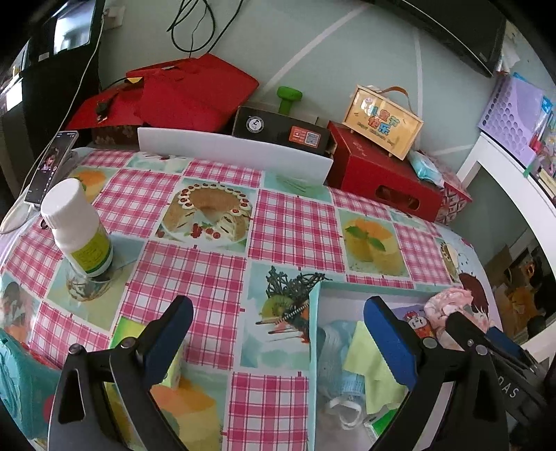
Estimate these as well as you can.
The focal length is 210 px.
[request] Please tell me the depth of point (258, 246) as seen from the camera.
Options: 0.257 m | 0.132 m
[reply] 0.257 m
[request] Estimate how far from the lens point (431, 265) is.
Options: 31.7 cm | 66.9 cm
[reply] 31.7 cm
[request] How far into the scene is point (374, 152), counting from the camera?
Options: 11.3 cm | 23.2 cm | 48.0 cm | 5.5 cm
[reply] 48.0 cm
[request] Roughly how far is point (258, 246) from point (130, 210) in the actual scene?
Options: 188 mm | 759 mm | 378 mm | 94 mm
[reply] 188 mm
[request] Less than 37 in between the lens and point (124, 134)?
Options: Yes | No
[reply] Yes
